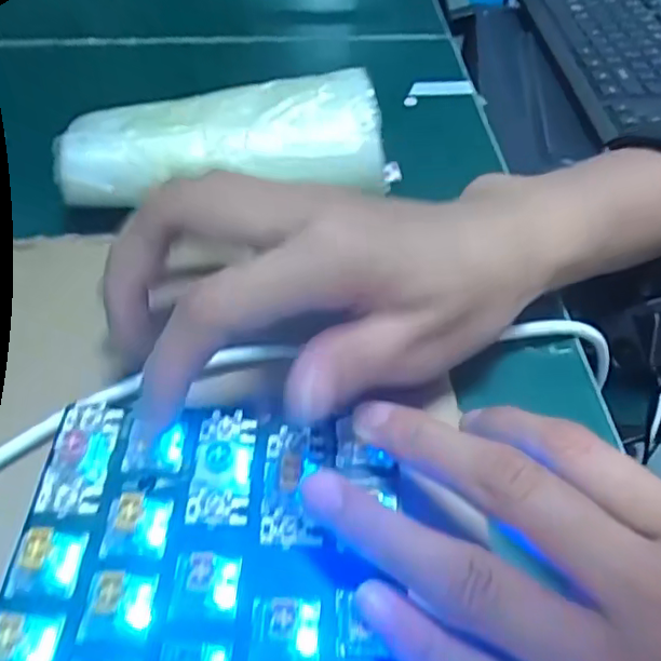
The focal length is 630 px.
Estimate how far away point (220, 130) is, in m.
0.245
